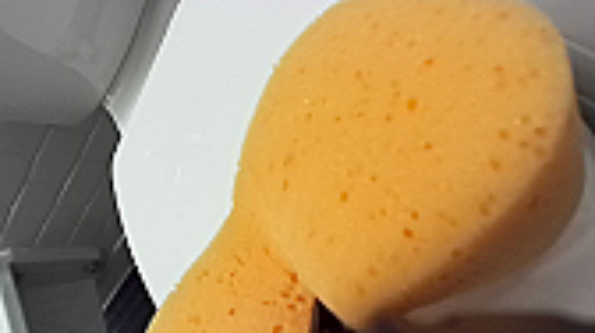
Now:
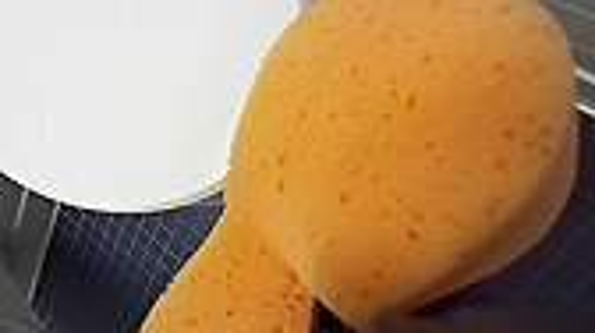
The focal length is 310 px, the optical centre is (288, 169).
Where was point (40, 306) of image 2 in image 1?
[109, 317]
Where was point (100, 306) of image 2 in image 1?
out of view
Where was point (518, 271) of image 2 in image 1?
out of view
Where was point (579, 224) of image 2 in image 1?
out of view
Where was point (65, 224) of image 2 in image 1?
hidden
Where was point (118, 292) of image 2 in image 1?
out of view
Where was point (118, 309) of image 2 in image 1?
out of view
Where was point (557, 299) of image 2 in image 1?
out of view
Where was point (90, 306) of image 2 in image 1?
out of view
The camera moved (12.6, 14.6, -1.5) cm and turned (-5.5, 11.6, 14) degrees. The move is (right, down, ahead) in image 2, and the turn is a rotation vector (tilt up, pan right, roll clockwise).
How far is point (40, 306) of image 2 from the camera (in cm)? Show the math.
Same point in image 1: (109, 317)
Lens distortion: small
With the camera's turn undone = (109, 317) rotated by (5.5, -11.6, -14) degrees = (70, 349)
Shift in y = 349 - 306 = 43 px
Pixels from centre = 349 - 169 = 180 px
Depth = (focal length * move down - pixels from centre * move ahead) / shift = (310 * 14.6 - 180 * (-1.5)) / 43 = (4526 - (-270)) / 43 = 4796 / 43 = 111.5 cm
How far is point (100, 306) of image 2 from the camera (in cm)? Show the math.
Same point in image 1: out of view, so can't triangulate
Estimated depth ≈ 99.3 cm
